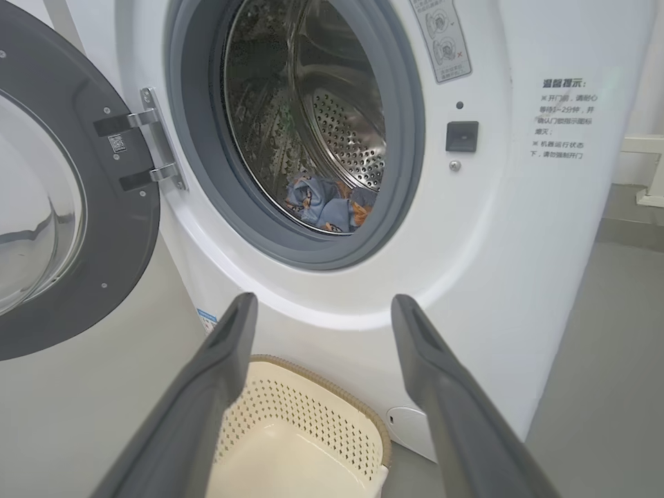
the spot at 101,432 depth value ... 58.3 cm
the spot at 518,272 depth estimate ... 27.8 cm
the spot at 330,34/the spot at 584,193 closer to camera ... The spot at 584,193
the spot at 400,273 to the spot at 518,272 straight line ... 12.0 cm
